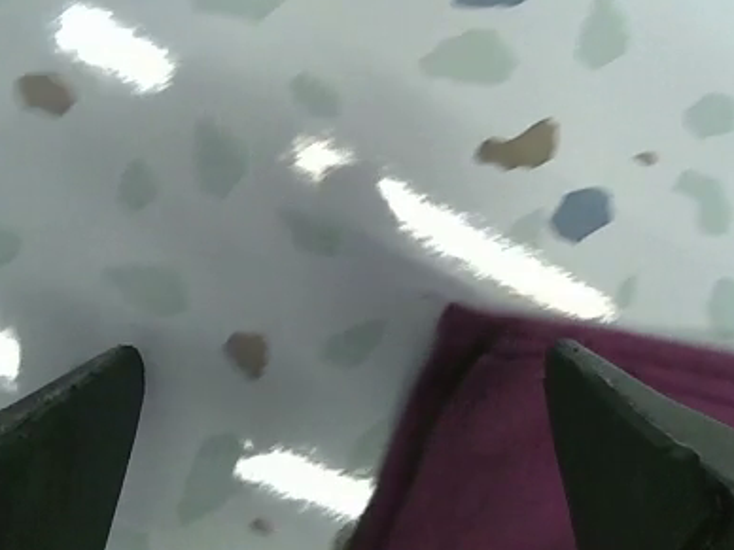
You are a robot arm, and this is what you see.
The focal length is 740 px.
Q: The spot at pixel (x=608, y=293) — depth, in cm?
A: 17.5 centimetres
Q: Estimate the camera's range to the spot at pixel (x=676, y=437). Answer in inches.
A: 3.7 inches
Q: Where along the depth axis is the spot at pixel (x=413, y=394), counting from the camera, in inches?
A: 6.6 inches
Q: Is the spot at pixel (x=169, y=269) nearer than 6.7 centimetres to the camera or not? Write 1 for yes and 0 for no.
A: 0
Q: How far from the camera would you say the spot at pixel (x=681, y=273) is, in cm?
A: 17.8 centimetres
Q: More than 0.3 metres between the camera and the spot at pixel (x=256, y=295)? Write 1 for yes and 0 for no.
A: 0
